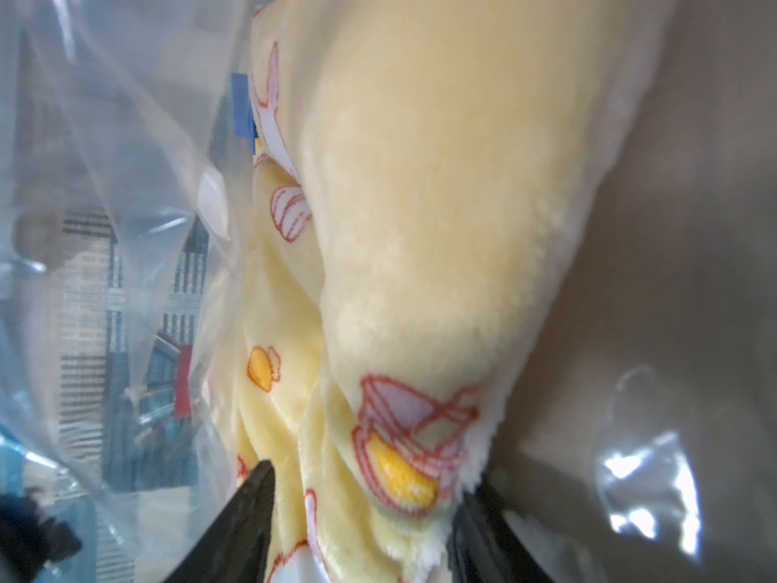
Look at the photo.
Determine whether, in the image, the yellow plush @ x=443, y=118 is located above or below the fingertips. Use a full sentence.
In the image, the yellow plush @ x=443, y=118 is above the fingertips.
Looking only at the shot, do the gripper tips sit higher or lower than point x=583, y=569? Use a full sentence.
The gripper tips are higher in the shot.
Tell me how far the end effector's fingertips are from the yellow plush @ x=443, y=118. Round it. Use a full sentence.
The distance separating the yellow plush @ x=443, y=118 from the fingertips is 3 inches.
